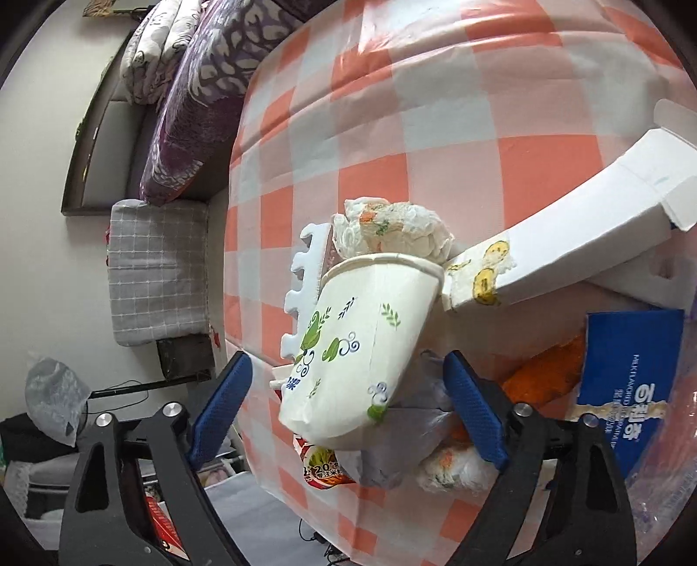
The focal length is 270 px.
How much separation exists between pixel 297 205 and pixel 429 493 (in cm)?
25.0

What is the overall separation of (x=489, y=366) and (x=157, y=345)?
1359 millimetres

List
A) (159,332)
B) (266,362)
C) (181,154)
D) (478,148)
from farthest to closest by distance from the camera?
(159,332) → (181,154) → (266,362) → (478,148)

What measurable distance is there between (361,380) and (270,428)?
0.26m

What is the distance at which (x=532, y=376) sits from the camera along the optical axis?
93 mm

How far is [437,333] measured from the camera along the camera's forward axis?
0.14 metres

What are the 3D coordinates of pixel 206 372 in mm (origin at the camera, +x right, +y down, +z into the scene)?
(-776, 483, 1265)

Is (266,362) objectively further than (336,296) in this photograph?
Yes

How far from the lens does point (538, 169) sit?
3.79 inches

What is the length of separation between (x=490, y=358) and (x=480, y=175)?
0.09m

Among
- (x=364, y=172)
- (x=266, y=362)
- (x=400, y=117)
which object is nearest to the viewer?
(x=400, y=117)

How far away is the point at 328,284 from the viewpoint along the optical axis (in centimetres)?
12.8

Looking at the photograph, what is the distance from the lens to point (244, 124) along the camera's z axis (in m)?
0.29

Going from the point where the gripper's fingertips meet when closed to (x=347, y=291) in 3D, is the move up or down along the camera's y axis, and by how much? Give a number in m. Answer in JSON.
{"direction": "up", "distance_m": 0.033}

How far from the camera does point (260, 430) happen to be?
30.5cm

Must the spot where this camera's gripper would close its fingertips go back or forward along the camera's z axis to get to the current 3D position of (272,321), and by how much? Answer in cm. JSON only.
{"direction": "forward", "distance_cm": 12.8}

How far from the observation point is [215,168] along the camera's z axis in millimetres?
759

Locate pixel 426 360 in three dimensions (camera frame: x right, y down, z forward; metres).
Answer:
(0.035, 0.034, 0.113)

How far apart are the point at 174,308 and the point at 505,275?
1.32m

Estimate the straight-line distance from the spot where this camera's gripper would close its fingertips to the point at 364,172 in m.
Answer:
0.12

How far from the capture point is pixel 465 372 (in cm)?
9.2

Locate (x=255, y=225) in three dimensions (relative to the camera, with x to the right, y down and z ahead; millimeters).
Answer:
(-98, -62, 268)

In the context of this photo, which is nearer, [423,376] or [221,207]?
[423,376]

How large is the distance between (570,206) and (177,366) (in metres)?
1.43

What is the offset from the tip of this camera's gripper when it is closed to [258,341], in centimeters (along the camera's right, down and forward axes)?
(-10.1, 2.6, 15.1)

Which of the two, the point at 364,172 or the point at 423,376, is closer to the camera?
the point at 423,376

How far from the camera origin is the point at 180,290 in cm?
109.6
